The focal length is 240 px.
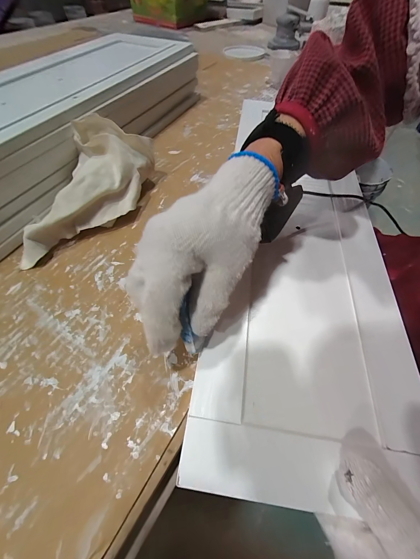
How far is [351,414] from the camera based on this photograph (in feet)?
0.602

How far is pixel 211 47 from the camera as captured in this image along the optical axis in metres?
0.928

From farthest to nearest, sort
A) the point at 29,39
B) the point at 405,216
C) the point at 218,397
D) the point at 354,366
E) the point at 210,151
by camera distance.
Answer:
the point at 405,216 → the point at 29,39 → the point at 210,151 → the point at 354,366 → the point at 218,397

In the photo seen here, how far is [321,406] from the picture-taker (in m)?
0.187

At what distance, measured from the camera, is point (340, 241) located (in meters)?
0.275

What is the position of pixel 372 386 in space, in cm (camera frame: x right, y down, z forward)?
(13.2, 8.7, 19.6)

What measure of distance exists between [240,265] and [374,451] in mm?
160

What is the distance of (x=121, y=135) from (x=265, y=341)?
29.7cm

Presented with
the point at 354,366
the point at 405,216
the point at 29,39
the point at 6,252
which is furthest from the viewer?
the point at 405,216

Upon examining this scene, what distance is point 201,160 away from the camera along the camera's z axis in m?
0.382

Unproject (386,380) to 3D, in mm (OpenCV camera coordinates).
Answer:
(145, 83, 198)

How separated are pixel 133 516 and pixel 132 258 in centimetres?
21.2

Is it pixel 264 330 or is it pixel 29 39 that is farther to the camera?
pixel 29 39

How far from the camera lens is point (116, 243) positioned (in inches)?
11.05

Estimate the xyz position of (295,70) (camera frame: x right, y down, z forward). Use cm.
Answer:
(7.1, -17.5, 20.1)

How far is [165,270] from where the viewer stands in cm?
13.9

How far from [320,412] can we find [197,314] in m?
0.122

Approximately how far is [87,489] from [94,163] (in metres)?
0.305

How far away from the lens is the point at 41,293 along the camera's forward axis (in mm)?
241

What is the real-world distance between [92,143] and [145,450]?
32.3 centimetres

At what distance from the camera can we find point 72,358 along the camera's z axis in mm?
205

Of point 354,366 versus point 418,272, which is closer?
point 354,366

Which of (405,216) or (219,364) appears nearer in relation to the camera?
(219,364)
